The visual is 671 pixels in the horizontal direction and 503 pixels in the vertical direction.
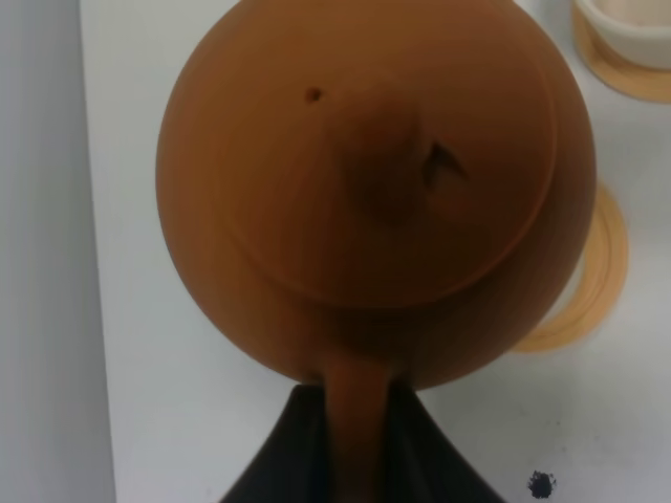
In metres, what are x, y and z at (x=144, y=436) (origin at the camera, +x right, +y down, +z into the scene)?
(-0.131, 0.131, 0.442)

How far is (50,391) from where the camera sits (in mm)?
471

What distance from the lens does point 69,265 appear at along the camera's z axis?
0.481 m

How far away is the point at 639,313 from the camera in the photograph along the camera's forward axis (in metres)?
0.232

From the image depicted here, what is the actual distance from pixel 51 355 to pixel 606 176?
0.399 m

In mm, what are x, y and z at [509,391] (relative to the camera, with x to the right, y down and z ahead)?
(71, 60, 264)

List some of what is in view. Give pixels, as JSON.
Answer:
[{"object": "brown teapot", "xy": [367, 189]}]

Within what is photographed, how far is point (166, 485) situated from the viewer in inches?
16.57

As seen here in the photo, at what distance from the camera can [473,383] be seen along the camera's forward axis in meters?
0.274

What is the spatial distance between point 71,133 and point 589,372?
0.401 metres

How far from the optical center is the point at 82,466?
474mm

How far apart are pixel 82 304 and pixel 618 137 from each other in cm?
39.3

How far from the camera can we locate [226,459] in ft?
1.258

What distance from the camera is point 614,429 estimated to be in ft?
0.774

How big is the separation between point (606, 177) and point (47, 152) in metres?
0.387

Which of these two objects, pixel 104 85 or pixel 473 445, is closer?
pixel 473 445

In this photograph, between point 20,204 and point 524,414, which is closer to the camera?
point 524,414
